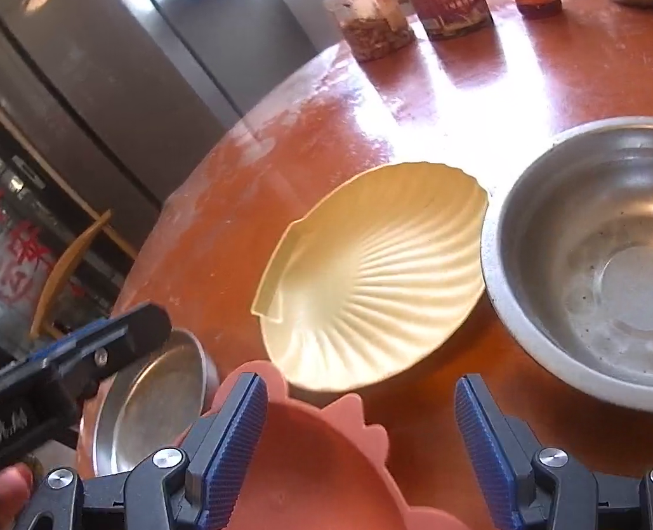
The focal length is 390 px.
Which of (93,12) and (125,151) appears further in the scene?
(125,151)

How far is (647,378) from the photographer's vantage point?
0.350ft

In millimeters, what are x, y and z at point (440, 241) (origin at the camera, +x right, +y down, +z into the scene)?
(63, -13, 210)

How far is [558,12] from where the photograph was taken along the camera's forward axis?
0.348 metres

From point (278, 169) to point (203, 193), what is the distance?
5.42 inches

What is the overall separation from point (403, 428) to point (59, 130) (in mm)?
1477

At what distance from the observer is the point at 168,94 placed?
869mm

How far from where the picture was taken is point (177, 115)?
0.921 m

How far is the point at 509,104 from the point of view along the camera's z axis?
27.3cm

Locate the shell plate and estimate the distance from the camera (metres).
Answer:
[372,276], 0.226 metres

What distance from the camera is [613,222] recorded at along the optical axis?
157 millimetres

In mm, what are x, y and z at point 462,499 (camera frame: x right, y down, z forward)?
(52, 93, 127)

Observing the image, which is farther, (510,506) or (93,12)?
(93,12)

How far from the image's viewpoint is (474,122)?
11.07 inches

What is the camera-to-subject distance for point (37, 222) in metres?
1.332

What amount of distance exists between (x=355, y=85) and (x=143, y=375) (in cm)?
40.9

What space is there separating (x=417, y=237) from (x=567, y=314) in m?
0.099

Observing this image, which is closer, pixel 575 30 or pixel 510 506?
pixel 510 506
